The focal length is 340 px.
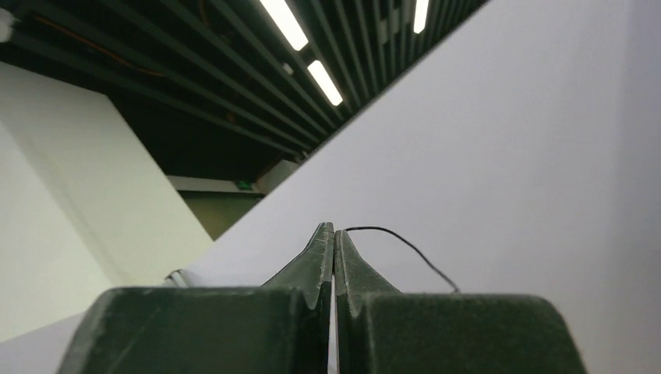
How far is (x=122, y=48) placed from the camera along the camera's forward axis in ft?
7.061

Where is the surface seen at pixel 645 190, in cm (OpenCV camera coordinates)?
(56.4, 0.0, 60.6)

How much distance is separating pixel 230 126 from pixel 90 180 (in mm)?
2056

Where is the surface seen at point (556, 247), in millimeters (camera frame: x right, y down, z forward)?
(415, 108, 630)

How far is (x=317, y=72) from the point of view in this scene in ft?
12.378

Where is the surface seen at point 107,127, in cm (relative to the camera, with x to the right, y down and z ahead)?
(-146.3, -40.3, 212.6)

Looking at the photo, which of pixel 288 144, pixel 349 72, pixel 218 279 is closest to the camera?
pixel 218 279

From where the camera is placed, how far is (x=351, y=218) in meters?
0.697

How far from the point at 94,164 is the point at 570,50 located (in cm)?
210.4

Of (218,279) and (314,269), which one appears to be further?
(218,279)

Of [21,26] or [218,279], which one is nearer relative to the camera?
[218,279]

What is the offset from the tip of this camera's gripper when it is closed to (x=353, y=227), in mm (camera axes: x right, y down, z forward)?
(36, 59, 547)

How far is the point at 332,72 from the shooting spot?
3.975 meters

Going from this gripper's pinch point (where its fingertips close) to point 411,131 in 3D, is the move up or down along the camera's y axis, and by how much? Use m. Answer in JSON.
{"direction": "up", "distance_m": 0.138}

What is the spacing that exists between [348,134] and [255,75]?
2834 millimetres

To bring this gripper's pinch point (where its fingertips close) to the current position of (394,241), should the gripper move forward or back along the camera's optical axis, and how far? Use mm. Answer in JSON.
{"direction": "forward", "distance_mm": 531}

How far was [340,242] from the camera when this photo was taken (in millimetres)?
122

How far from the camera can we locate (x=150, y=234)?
1733mm

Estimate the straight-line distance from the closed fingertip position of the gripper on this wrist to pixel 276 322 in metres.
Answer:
0.116

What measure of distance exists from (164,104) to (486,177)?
2.856 m

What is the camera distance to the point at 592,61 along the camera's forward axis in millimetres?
624

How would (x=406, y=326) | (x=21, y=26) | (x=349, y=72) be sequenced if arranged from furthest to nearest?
(x=349, y=72) → (x=21, y=26) → (x=406, y=326)

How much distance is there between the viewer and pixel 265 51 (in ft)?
10.090

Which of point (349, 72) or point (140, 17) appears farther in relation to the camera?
point (349, 72)

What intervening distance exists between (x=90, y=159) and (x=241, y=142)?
240.6 centimetres

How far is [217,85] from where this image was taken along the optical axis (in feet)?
10.105

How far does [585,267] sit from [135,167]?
7.297 feet
